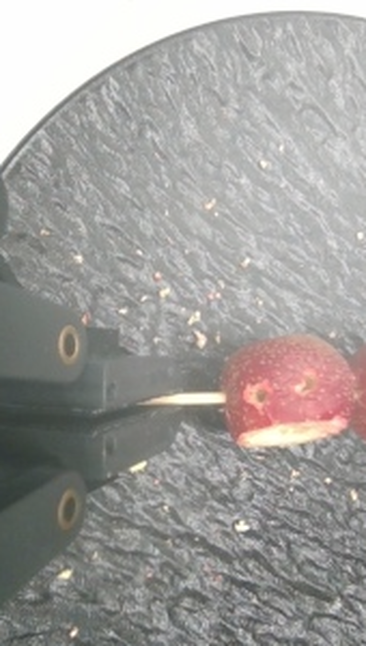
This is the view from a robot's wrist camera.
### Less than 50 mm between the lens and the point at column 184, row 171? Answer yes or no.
no

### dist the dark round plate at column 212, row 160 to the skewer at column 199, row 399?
approx. 60 mm

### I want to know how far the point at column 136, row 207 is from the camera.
approx. 112 mm

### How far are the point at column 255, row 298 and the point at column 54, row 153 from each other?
approx. 60 mm

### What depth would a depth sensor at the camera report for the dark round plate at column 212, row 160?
approx. 118 mm

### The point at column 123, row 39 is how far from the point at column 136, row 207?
approx. 52 mm

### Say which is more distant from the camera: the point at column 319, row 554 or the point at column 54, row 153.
the point at column 319, row 554

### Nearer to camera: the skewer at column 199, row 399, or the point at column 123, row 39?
the skewer at column 199, row 399

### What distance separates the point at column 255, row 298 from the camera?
approx. 126 mm

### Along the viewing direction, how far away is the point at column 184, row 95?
approx. 112 mm

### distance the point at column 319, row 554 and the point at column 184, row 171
approx. 110 mm

